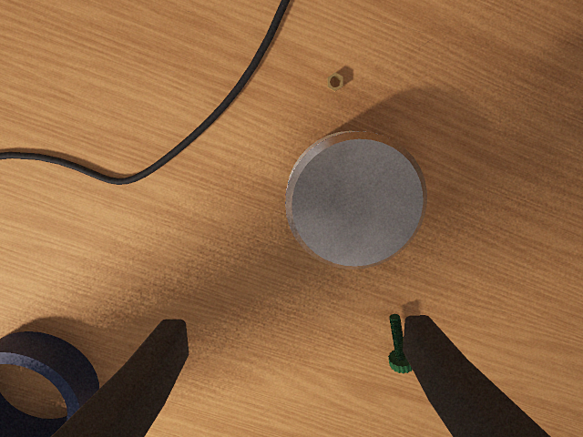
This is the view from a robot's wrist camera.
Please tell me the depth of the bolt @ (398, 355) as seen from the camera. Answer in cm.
approximately 24.1 cm
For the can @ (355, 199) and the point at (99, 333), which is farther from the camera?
the point at (99, 333)
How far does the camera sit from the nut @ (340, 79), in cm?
approximately 19.5 cm
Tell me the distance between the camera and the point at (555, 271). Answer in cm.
approximately 23.4 cm
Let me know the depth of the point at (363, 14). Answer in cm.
approximately 18.9 cm
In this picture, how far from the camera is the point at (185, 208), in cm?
approximately 22.5 cm
